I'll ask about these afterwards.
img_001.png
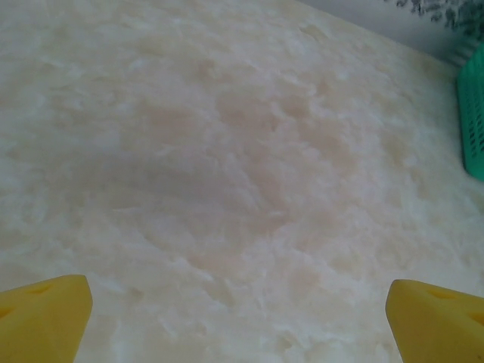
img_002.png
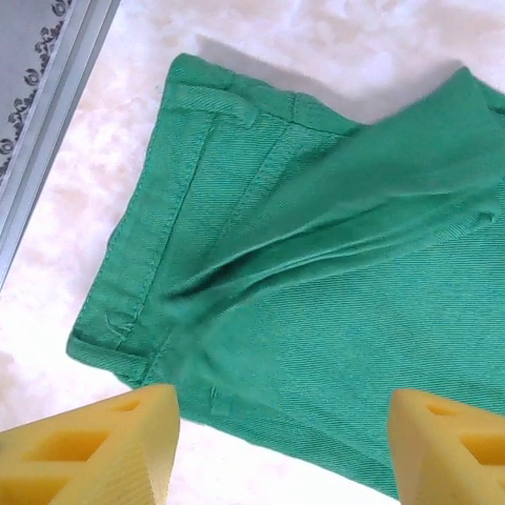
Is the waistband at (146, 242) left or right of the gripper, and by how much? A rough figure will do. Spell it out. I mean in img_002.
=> left by nine centimetres
